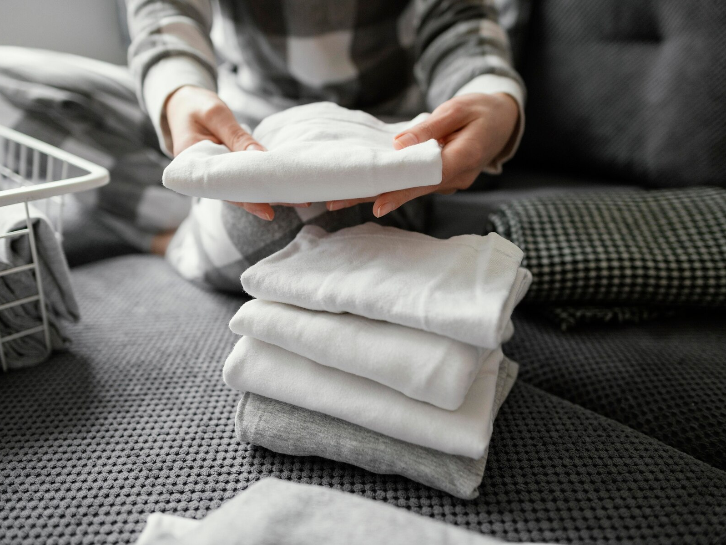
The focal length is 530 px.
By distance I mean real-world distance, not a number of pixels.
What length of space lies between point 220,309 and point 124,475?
0.28m

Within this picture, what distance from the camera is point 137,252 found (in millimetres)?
897

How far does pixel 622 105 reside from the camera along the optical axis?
93cm

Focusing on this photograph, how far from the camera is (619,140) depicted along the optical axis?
0.94 metres

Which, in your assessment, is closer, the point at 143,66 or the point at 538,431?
the point at 538,431

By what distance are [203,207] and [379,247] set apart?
1.05 feet

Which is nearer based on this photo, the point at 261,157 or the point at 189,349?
the point at 261,157

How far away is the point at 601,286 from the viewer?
0.64 meters

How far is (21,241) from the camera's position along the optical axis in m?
0.55

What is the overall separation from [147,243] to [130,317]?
0.24 meters

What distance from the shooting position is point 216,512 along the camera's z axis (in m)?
0.34

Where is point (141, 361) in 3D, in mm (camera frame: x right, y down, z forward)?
(-252, 101, 593)

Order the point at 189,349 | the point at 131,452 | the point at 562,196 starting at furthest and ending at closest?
the point at 562,196, the point at 189,349, the point at 131,452

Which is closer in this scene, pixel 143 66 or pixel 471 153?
pixel 471 153

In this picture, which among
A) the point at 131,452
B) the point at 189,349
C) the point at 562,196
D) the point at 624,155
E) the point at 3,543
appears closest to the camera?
the point at 3,543

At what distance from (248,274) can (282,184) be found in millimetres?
84

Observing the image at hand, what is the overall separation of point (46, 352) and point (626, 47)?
1.00 metres

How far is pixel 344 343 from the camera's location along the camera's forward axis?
41 cm

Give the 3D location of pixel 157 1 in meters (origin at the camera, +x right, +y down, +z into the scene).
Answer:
(-0.28, -0.37, 0.72)

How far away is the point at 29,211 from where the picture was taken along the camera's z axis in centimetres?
55

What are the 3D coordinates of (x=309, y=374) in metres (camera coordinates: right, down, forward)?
(-0.05, 0.08, 0.44)

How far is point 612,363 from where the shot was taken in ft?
1.94

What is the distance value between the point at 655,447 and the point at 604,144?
640 millimetres
